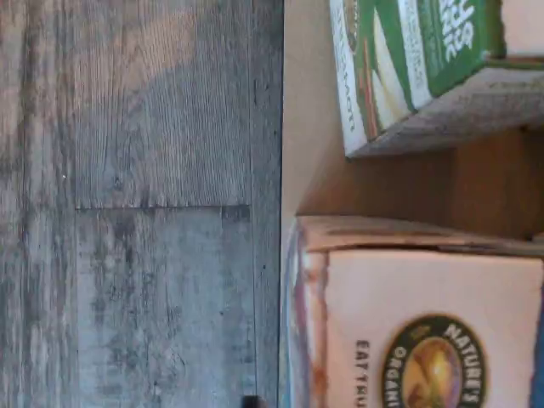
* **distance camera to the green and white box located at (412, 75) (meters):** 0.144
